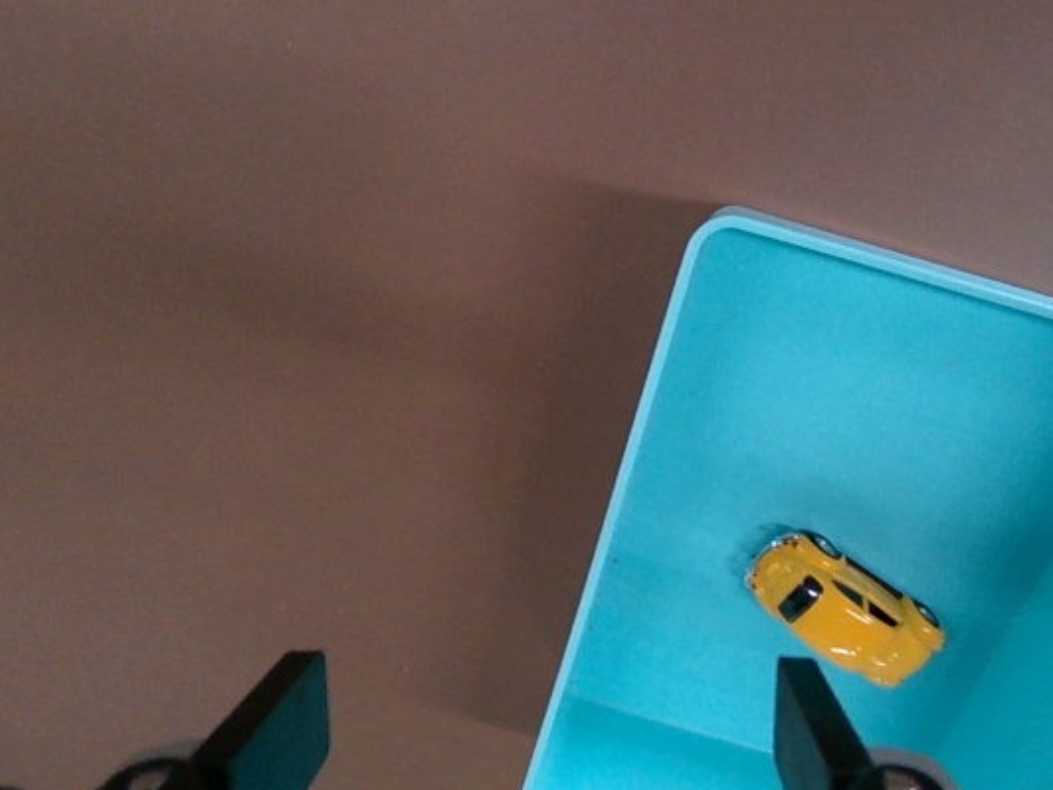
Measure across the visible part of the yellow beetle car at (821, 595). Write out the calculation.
True span ≈ 10.1 cm
Opposite edges: (761, 555), (923, 665)
Apparent span = √((923 - 761)² + (665 - 555)²) = 196 px
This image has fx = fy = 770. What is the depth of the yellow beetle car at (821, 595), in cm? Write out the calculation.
Distance = focal length × true span / apparent span = 770 × 10.1 / 196 = 39.7 cm
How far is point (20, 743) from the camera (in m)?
0.52
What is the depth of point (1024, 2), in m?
0.30
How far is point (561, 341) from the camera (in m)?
0.38
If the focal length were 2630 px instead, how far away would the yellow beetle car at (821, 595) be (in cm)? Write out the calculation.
Distance = focal length × true span / apparent span = 2630 × 10.1 / 196 = 135.5 cm
